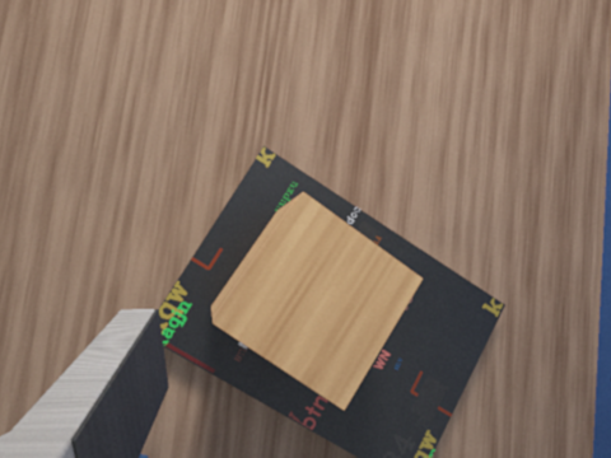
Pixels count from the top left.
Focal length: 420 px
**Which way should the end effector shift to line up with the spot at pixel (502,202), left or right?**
Relative to the end effector, the spot at pixel (502,202) falls on the right.

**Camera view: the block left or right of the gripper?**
Compared with the jaws, the block is off to the left.

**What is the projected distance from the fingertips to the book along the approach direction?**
Counting only the direction the gripper points, the book is ahead of the jaw tips by 115mm.

